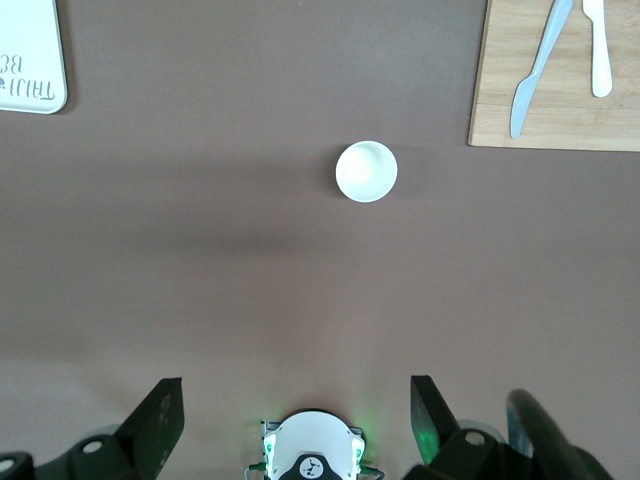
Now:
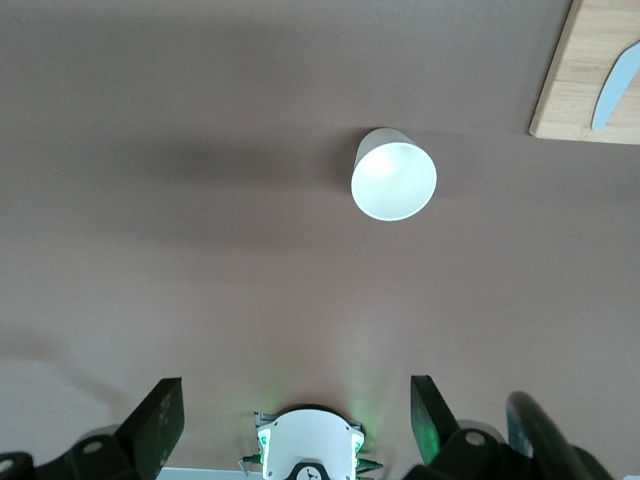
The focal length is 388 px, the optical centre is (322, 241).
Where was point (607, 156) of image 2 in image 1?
[530, 160]
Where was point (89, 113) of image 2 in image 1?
[146, 140]
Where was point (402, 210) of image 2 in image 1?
[377, 193]
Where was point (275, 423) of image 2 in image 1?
[280, 428]
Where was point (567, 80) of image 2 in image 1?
[486, 103]
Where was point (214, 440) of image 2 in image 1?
[222, 456]
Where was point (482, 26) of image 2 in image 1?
[422, 70]
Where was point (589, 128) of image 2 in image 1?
[509, 137]
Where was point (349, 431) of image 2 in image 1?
[350, 435]
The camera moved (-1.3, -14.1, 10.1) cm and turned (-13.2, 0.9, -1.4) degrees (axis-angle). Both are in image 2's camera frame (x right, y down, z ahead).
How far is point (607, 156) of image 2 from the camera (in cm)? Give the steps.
Match in image 1: (530, 160)
Lens distortion: small
With the camera's turn undone = (530, 160) rotated by (13.2, -0.9, 1.4) degrees = (541, 67)
Disparity in y = 67 − 156 = -89 px
Pixels from centre = 67 − 241 = -174 px
Depth = (focal length × move down − pixels from centre × move ahead) ÷ disparity = (388 × (-14.1) − (-174) × 10.1) ÷ (-89) = (-5470.8 − (-1757.4)) ÷ (-89) = -3713.4 ÷ (-89) = 41.7 cm
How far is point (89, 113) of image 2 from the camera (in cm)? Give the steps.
Match in image 1: (146, 140)
Lens distortion: small
With the camera's turn undone = (146, 140) rotated by (13.2, -0.9, 1.4) degrees = (125, 30)
Disparity in y = 30 − 113 = -83 px
Pixels from centre = 30 − 241 = -211 px
Depth = (focal length × move down − pixels from centre × move ahead) ÷ disparity = (388 × (-14.1) − (-211) × 10.1) ÷ (-83) = (-5470.8 − (-2131.1)) ÷ (-83) = -3339.7 ÷ (-83) = 40.2 cm
